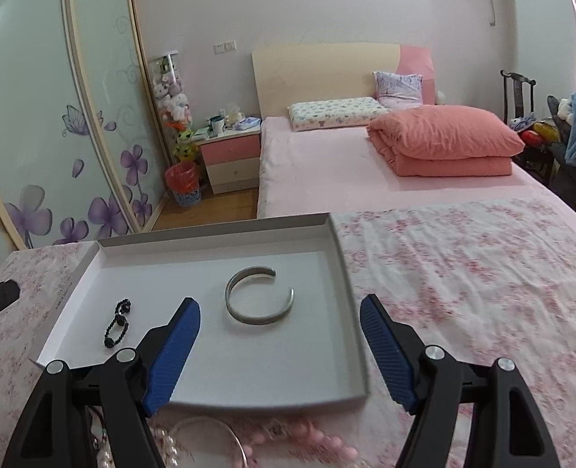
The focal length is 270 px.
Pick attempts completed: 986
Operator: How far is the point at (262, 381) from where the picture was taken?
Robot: Roughly 18.6 centimeters
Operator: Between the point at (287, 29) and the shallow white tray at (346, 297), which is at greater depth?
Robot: The point at (287, 29)
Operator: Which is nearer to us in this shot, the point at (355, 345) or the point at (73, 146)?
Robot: The point at (355, 345)
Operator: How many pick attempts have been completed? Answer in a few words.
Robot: 986 pick attempts
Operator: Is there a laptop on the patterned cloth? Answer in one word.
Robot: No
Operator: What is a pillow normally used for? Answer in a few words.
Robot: Resting the head while sleeping
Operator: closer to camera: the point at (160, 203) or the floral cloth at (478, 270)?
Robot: The floral cloth at (478, 270)
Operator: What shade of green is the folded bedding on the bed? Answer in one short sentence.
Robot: The folded bedding is coral pink, not green.
